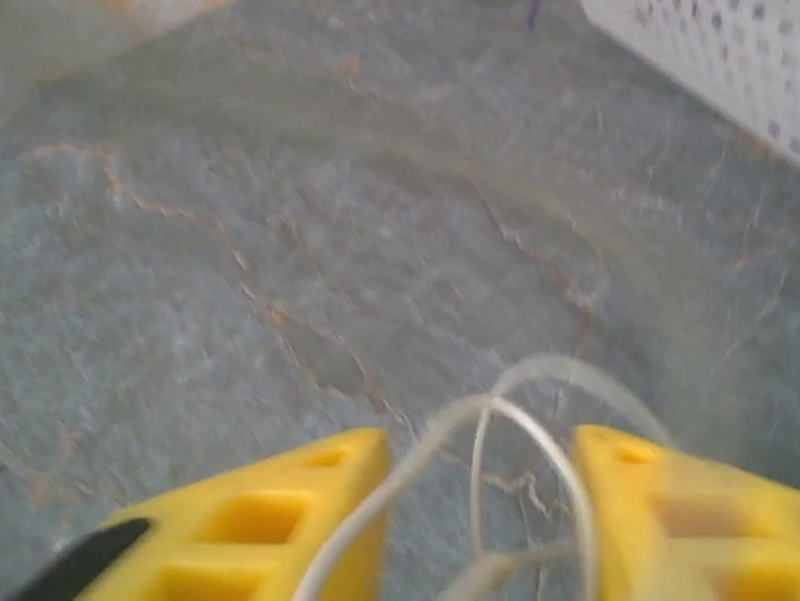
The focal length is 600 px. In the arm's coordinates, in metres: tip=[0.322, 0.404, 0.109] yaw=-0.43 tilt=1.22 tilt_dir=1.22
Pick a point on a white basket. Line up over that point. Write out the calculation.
White basket: at (782, 15)
Spot straight below the gripper: (554, 589)
Error right in the image ≈ 0.084 m
Error up in the image ≈ 0.116 m
Image right, in the arm's axes = (cos(yaw), sin(yaw)) = (cos(-0.43), sin(-0.43)) = (0.909, -0.417)
Image up, in the arm's axes = (-sin(yaw), cos(yaw)) = (0.417, 0.909)
Move = error right · image right + error up · image up = 0.084 · (0.909, -0.417) + 0.116 · (0.417, 0.909) = (0.125, 0.070) m
Goal = tip + move = (0.322, 0.404) + (0.125, 0.070) = (0.447, 0.474) m
Length of the move = √(0.125² + 0.070²) = 0.143 m
Lined up before moving (within 0.02 m)? 0.143 ≥ 0.02, so no
